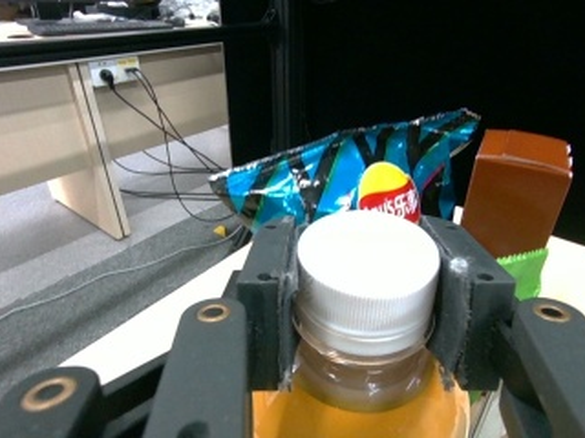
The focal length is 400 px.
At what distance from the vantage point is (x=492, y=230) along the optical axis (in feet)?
0.740

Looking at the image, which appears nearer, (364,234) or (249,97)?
(364,234)

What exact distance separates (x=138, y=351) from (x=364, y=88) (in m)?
1.084

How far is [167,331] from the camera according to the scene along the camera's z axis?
0.370m

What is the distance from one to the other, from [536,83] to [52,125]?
4.670 feet

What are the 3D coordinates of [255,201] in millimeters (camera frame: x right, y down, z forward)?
(-18, -9, 204)

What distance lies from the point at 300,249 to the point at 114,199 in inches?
64.01

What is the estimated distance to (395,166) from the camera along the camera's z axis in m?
0.236

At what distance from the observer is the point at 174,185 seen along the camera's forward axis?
6.638 feet

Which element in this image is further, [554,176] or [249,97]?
[249,97]

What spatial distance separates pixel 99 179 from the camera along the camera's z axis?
1522 millimetres

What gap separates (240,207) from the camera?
20.6 cm

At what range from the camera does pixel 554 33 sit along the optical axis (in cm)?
87.0

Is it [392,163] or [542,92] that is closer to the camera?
[392,163]

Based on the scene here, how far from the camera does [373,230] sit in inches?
3.51

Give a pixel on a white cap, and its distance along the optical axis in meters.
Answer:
(368,265), 0.079 meters

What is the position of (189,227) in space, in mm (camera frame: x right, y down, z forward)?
(-436, 35, 1736)

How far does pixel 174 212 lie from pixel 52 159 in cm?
56.3
